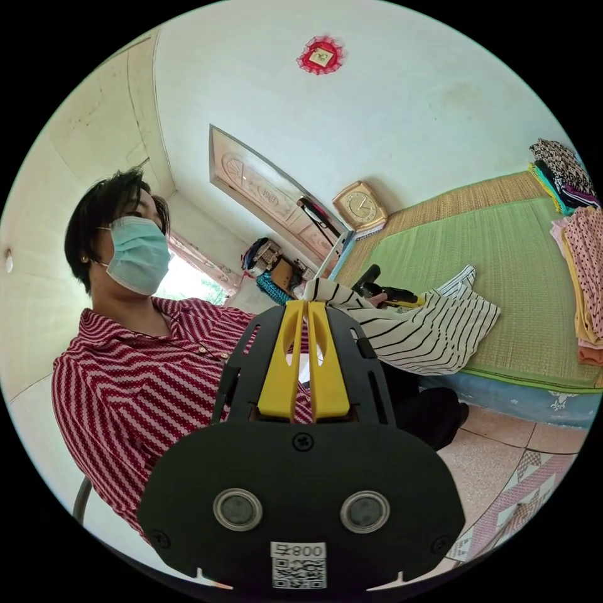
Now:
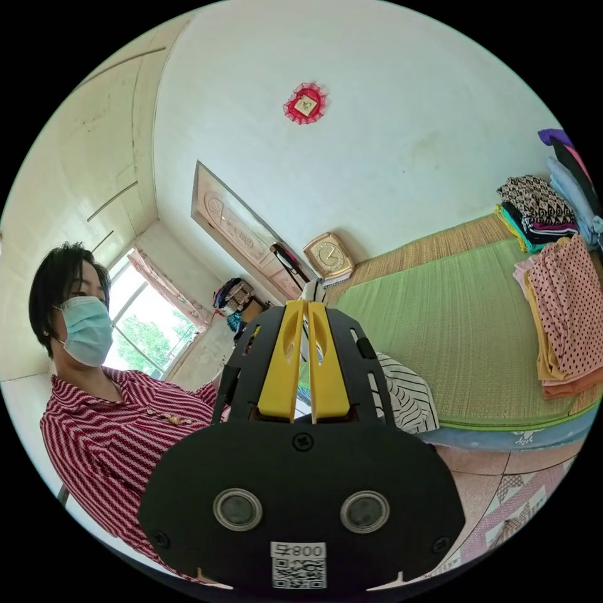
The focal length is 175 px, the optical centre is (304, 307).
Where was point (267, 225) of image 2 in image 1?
[293, 179]
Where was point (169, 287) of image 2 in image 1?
[195, 255]
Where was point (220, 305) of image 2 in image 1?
[248, 266]
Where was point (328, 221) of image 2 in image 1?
[358, 170]
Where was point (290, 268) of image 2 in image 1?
[319, 222]
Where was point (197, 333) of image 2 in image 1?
[227, 296]
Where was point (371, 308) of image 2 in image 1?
[409, 257]
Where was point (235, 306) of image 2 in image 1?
[264, 266]
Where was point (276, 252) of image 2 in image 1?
[304, 207]
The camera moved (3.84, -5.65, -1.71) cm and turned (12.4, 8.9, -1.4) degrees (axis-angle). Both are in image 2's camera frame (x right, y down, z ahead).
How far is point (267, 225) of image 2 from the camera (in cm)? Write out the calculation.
In image 1: (293, 179)
Lens distortion: too large to triangulate
Depth by eye ≈ 137.2 cm
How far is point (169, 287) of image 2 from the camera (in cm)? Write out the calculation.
In image 1: (195, 255)
Lens distortion: too large to triangulate
Depth by eye ≈ 233.3 cm
